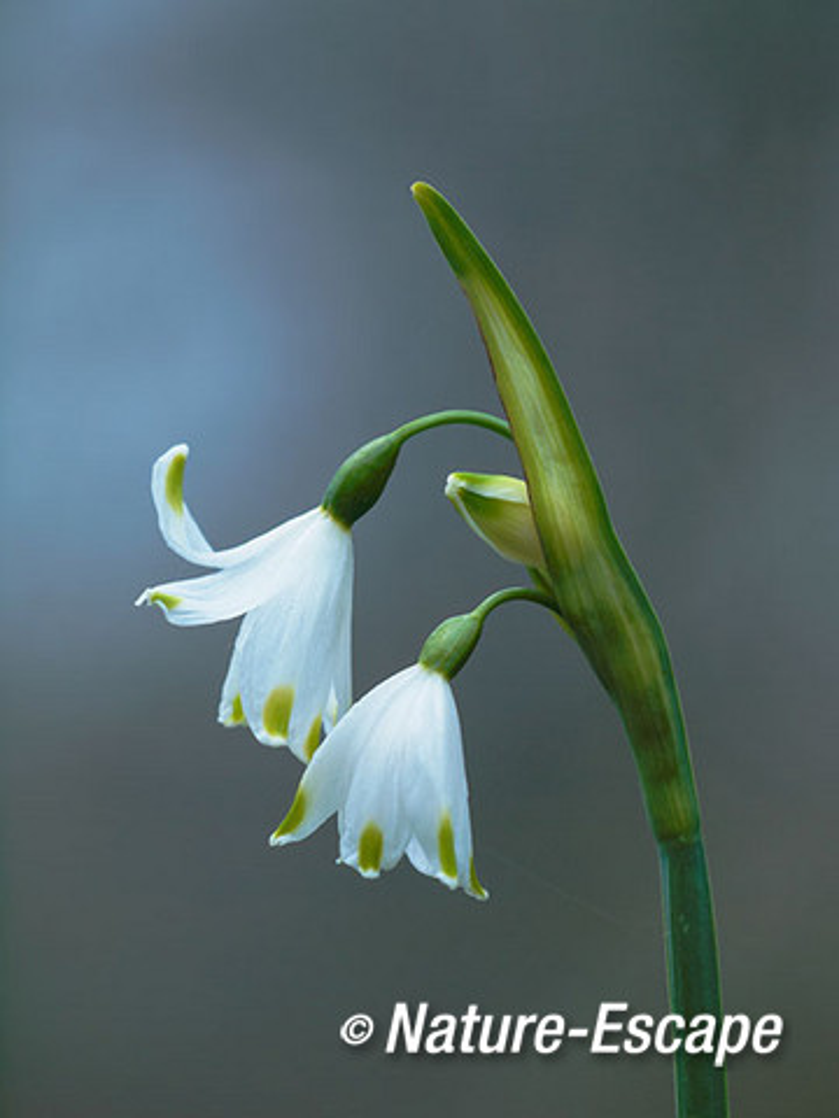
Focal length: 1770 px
1. Is the breadth of the white petal near <299, 646> smaller than 0.02 m?
a. No b. Yes
b
2. Sanity check: how long is the pointed green sheath near <576, 529> really?
a. 0.014 m b. 0.008 m c. 0.044 m d. 0.025 m
c
3. The white petal near <299, 646> — how long is it?
0.015 m
